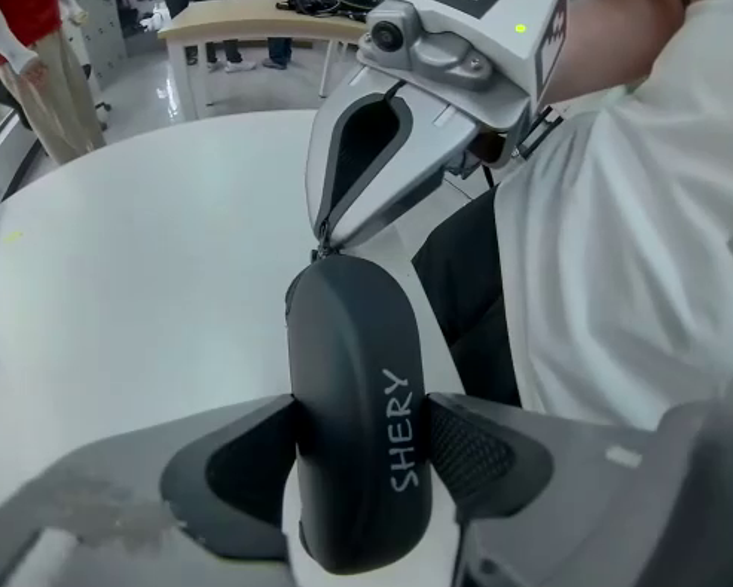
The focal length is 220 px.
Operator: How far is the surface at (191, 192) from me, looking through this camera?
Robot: 14.4 cm
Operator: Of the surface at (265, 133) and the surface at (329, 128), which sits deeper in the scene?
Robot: the surface at (265, 133)
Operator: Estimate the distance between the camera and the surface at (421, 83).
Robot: 9.0 cm
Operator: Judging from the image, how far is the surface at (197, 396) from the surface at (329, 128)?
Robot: 18.1 cm
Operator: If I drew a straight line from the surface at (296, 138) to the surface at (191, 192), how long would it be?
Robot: 11.8 cm
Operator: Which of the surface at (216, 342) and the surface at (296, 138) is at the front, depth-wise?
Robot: the surface at (216, 342)
